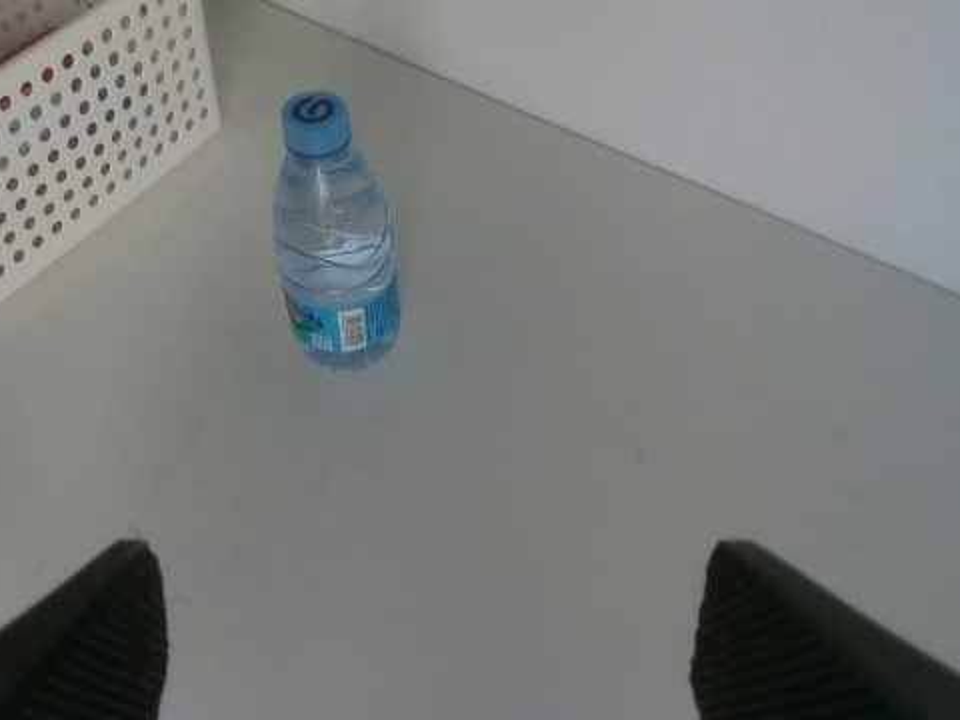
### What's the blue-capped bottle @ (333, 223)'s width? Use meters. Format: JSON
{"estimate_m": 0.059}

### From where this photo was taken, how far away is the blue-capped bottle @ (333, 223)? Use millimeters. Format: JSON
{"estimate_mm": 439}

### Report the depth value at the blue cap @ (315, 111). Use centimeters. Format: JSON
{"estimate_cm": 41.6}

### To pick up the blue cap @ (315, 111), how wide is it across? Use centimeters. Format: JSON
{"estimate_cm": 3.1}

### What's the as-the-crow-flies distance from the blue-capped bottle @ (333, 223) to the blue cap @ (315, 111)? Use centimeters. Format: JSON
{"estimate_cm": 5.4}

